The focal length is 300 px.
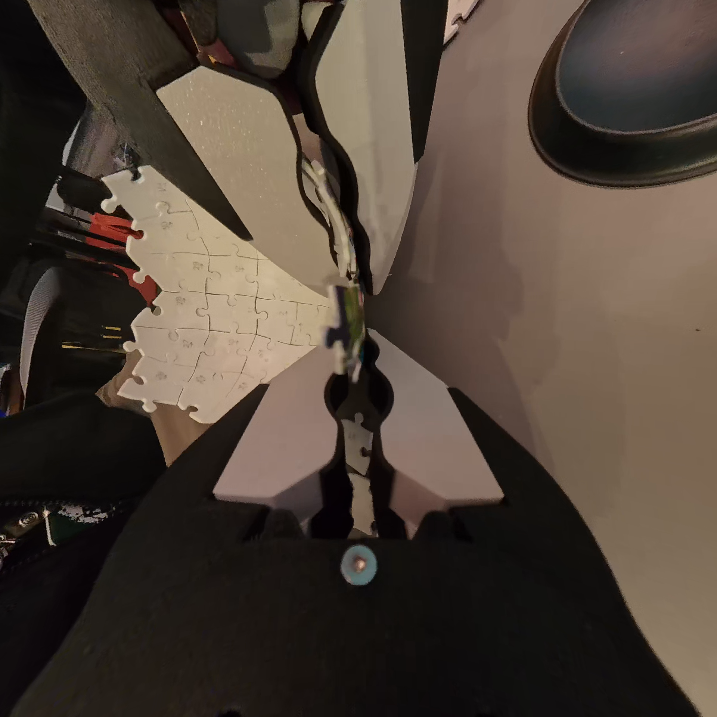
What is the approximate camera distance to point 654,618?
0.314 ft

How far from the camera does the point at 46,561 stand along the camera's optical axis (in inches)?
7.81

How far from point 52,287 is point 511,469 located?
0.495 m

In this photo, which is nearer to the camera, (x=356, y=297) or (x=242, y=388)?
(x=356, y=297)

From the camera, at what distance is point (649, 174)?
103 millimetres

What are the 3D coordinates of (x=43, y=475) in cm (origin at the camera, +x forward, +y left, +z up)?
(22.7, 23.8, -8.8)

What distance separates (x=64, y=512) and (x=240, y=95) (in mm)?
294

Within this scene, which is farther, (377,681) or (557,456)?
(557,456)

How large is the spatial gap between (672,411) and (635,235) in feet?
0.202

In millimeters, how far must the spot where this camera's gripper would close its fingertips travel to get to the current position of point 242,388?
78

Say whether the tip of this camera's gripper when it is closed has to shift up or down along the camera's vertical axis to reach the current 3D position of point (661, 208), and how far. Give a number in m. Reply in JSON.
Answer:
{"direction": "up", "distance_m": 0.036}

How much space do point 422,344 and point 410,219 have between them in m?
0.068

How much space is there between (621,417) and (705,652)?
0.069 meters

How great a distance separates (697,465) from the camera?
9.3 cm

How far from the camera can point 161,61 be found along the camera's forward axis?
6.8cm

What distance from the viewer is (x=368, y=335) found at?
125mm

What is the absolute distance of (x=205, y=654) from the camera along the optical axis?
0.040 metres

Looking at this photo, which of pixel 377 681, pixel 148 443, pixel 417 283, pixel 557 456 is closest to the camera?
pixel 377 681

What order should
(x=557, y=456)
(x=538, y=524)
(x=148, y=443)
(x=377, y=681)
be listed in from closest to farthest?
(x=377, y=681) → (x=538, y=524) → (x=557, y=456) → (x=148, y=443)

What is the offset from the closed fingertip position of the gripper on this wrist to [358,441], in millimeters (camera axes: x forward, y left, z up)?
(16, 0, -61)

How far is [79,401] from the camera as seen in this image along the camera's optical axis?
0.317 m

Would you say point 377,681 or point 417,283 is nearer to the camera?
point 377,681

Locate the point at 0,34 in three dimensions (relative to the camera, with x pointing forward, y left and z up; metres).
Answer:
(0.157, 0.187, 0.169)

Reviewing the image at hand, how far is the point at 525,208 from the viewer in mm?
128

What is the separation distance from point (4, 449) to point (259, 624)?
32.5cm

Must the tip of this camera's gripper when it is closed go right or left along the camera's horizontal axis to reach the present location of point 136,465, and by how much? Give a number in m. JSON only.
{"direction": "left", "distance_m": 0.207}

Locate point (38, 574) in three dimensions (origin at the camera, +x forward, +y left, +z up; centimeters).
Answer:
(19.3, 20.5, -13.9)
